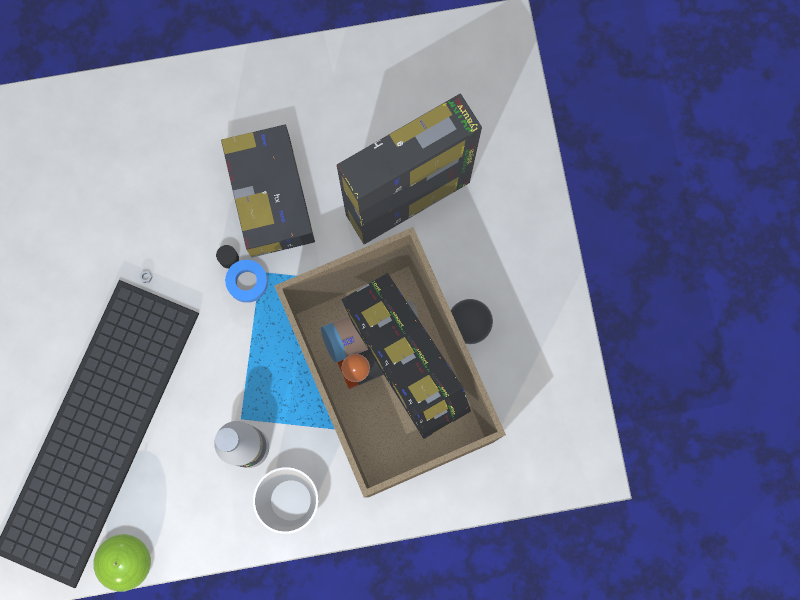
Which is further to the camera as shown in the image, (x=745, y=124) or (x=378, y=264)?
(x=745, y=124)

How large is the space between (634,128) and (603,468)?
1022 mm

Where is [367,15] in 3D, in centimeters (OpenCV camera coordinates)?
(-7.1, -61.7, 258.4)

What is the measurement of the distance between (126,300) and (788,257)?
1.42m

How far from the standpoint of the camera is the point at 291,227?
5.719 feet

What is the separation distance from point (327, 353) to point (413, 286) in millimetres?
164

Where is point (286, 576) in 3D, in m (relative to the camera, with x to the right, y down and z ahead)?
(-0.227, 0.554, 2.386)

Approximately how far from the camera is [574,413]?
5.785ft

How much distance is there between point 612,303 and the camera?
8.133 feet

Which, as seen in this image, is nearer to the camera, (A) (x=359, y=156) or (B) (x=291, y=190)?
(A) (x=359, y=156)

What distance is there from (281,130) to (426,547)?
1004mm

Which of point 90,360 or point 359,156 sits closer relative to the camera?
point 359,156

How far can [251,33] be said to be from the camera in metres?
2.58

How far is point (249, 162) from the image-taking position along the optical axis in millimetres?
1760

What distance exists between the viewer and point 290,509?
1736mm

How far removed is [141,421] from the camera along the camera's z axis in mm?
1747

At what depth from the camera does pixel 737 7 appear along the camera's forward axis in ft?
8.49

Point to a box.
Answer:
(410,168)
